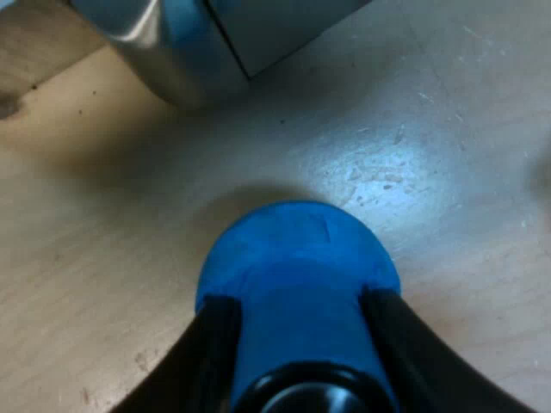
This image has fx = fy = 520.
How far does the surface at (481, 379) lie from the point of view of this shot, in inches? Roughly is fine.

3 inches

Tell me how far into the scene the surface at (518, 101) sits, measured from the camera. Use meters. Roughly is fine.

0.16 meters

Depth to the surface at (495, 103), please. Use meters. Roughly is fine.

0.16 meters

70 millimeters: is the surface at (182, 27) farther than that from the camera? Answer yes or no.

yes

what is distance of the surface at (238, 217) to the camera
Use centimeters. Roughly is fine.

16 centimeters

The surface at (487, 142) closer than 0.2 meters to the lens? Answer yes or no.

yes

